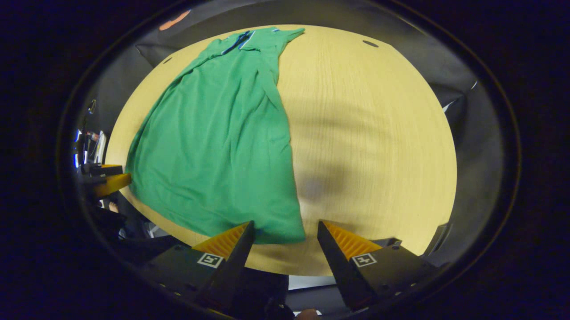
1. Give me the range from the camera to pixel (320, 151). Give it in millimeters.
Approximately 152 mm
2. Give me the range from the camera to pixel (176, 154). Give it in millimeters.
Approximately 155 mm
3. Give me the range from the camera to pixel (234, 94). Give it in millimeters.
Approximately 165 mm
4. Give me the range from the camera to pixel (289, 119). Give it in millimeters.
Approximately 162 mm
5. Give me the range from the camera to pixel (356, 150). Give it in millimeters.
Approximately 148 mm
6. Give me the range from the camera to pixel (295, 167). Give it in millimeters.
Approximately 151 mm
